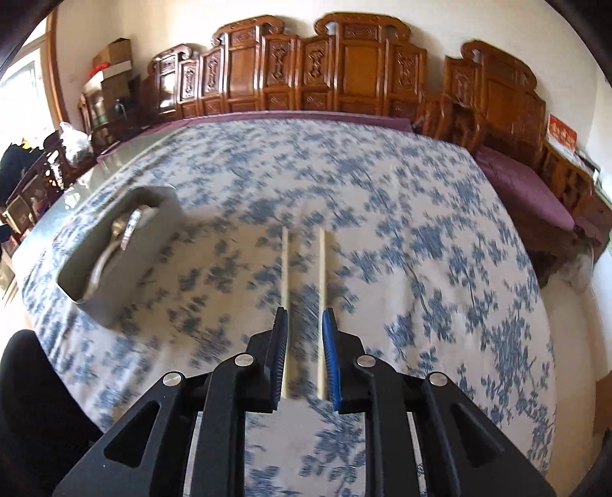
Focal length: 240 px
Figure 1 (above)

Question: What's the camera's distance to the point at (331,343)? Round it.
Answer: I'd say 9 centimetres.

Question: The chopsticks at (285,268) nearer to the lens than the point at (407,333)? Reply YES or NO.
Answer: NO

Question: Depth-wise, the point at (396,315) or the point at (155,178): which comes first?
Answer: Closer: the point at (396,315)

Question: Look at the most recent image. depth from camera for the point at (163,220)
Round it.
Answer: Approximately 27 centimetres.

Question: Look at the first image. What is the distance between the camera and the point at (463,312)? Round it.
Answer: The point at (463,312) sits about 20 centimetres away.

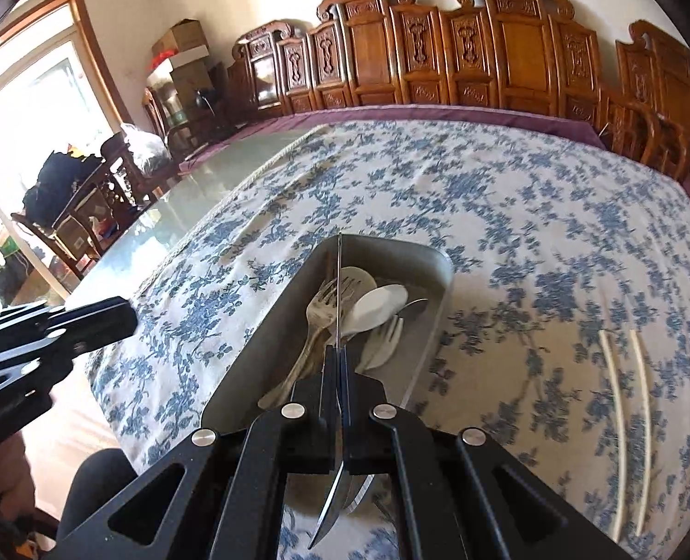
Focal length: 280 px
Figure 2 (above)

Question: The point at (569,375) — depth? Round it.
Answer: 17 centimetres from the camera.

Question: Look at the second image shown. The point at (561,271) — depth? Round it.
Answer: Roughly 23 centimetres.

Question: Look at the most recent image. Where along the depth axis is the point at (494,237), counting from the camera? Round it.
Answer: Approximately 29 centimetres.

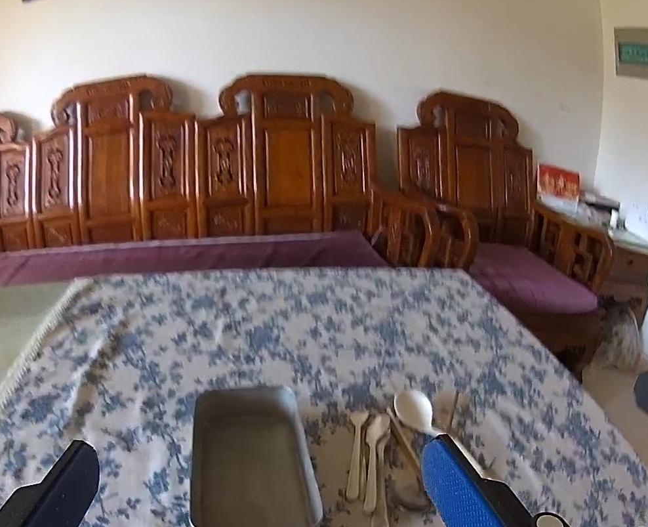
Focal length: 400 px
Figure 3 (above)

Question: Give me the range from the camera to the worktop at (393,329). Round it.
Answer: The worktop at (393,329) sits about 74 centimetres away.

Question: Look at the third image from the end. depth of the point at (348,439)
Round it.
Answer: Its depth is about 14 centimetres.

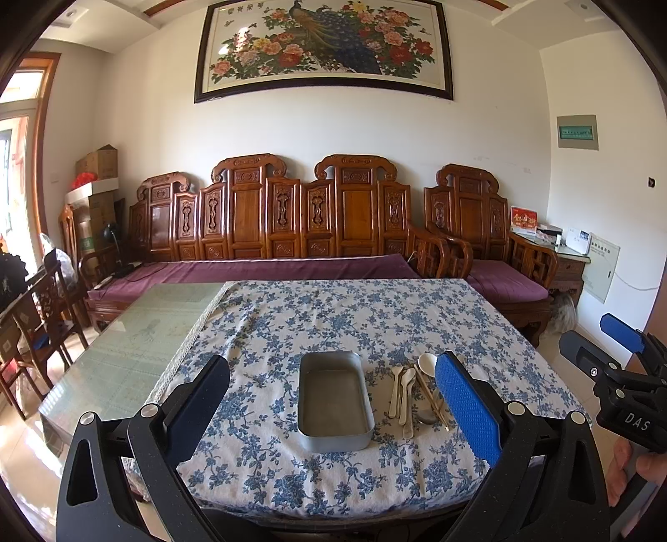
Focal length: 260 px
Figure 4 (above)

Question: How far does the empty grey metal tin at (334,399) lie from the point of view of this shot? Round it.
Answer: Close to 47 centimetres.

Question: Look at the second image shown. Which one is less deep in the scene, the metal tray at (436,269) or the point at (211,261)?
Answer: Going with the metal tray at (436,269).

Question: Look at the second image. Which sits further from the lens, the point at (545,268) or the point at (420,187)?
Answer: The point at (420,187) is farther.

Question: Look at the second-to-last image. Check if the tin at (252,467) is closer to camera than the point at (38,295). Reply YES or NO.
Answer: YES

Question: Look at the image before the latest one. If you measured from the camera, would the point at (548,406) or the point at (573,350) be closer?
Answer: The point at (548,406) is closer.

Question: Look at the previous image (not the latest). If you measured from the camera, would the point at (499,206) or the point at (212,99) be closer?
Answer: The point at (212,99) is the nearer one.

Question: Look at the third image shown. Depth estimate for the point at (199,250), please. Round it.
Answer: The camera is 139 centimetres from the point at (199,250).

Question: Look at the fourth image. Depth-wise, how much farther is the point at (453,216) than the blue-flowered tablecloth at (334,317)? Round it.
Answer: About 82 centimetres further away.

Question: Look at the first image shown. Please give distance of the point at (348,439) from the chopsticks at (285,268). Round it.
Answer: Roughly 18 centimetres in a straight line.

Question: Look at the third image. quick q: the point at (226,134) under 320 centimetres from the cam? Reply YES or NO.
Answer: YES

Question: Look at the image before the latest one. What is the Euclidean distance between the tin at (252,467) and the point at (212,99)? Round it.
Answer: Somewhere around 145 centimetres.

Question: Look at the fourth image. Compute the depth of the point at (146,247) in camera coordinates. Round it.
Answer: Around 158 centimetres.

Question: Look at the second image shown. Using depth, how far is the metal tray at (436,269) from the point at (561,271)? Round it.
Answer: Best guess: 15 centimetres.

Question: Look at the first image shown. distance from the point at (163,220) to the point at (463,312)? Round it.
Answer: Approximately 37 centimetres.

